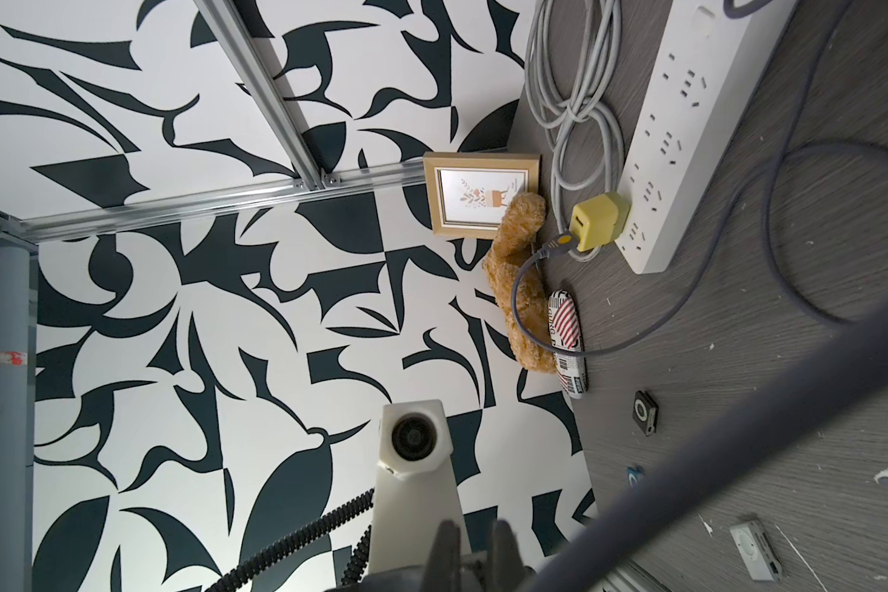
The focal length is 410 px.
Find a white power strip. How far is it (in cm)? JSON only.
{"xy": [714, 52], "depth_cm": 25.0}
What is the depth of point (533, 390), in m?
0.795
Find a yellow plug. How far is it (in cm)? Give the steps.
Pixel: (602, 214)
Opposite edges: (571, 231), (629, 209)
Apparent size = sqrt((629 - 571)^2 + (231 - 209)^2) = 62 px
Real size ≈ 5.4 cm
Distance from the camera = focal length * real size / apparent size = 410 * 5.4 / 62 = 35.7 cm
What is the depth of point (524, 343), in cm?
64.7
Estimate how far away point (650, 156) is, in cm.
32.9
